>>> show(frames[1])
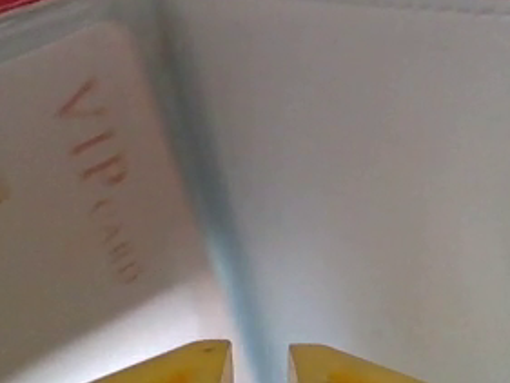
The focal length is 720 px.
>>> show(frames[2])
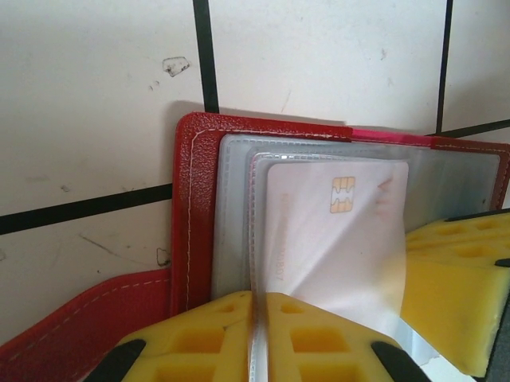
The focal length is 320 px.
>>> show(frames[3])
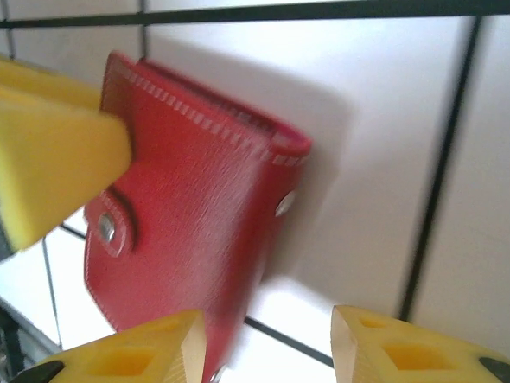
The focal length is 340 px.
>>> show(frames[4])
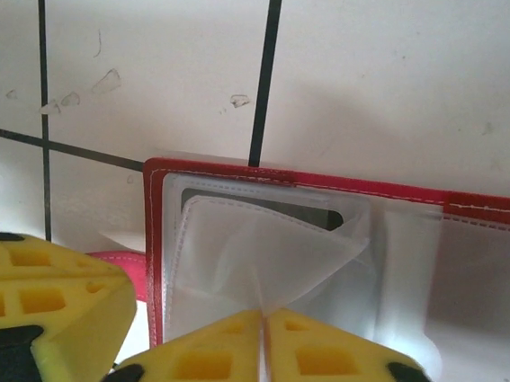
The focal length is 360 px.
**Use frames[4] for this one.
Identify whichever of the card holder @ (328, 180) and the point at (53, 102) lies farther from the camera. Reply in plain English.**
It would be the point at (53, 102).

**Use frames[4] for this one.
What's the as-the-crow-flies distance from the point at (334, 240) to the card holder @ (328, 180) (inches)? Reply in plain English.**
Roughly 0.7 inches.

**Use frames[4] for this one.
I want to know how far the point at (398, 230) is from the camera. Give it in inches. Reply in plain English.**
I'd say 4.1 inches.

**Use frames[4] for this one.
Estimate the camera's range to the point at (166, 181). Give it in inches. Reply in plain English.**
That's 5.2 inches.

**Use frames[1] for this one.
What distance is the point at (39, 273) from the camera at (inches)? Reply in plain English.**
Somewhere near 4.0 inches.

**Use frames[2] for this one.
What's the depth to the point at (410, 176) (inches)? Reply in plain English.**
4.7 inches from the camera.

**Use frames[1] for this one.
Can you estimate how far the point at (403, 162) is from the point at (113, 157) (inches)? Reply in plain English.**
Close to 1.6 inches.

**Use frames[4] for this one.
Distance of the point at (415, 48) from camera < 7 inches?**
yes

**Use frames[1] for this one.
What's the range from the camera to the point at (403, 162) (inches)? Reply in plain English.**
3.8 inches from the camera.

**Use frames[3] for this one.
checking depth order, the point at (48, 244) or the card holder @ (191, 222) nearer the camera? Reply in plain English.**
Should be the card holder @ (191, 222).

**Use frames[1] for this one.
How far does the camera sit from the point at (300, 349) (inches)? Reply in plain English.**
Close to 3.5 inches.

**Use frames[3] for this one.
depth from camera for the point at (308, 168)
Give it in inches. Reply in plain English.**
Approximately 3.8 inches.

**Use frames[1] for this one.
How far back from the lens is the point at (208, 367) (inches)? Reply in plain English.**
The camera is 3.3 inches from the point at (208, 367).

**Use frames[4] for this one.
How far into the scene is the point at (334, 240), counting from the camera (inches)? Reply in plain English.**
I'd say 4.3 inches.

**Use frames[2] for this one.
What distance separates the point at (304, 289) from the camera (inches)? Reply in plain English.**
Maybe 3.9 inches.

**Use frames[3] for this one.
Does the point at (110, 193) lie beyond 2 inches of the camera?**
yes

